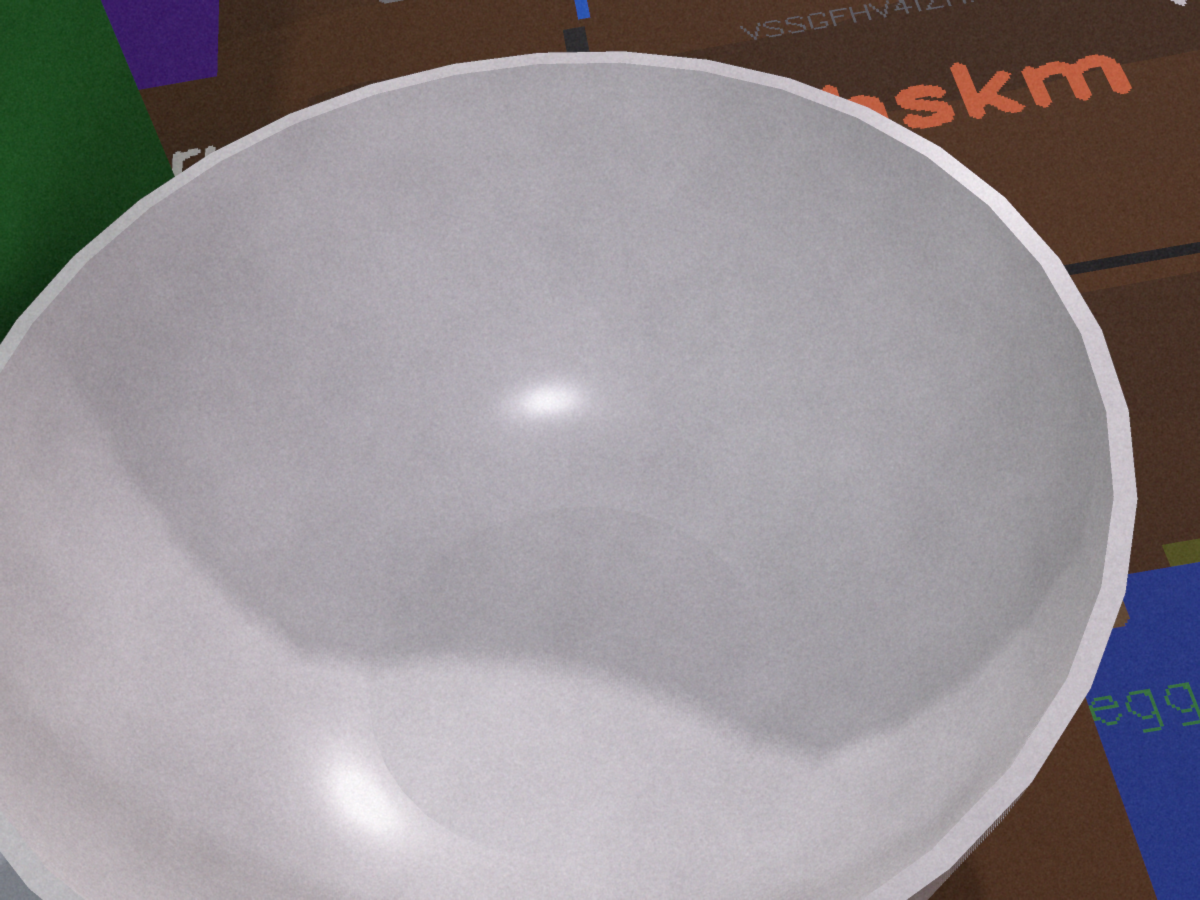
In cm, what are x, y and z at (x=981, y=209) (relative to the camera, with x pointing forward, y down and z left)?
(25.9, -3.7, -5.9)

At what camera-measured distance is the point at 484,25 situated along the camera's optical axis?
0.409 metres

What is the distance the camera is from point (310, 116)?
0.289 metres

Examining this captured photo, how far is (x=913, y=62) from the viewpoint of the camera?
38.2 cm

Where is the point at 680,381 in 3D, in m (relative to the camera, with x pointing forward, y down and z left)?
(0.311, -0.013, -0.015)

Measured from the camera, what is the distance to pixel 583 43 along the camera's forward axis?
0.400 meters

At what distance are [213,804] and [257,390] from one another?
7.7cm

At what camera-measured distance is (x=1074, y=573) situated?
0.763ft

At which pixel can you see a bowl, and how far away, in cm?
(551, 504), 31.1 cm

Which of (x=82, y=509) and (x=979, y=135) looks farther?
(x=979, y=135)

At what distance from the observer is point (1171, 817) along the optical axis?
0.869 feet

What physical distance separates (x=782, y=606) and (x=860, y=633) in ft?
0.054

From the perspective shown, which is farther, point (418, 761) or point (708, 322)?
point (708, 322)

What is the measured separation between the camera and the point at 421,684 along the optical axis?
291mm

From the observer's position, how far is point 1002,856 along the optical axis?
0.264 meters

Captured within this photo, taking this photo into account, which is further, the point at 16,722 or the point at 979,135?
the point at 979,135

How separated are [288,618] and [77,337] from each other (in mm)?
61

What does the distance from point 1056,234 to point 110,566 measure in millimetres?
198
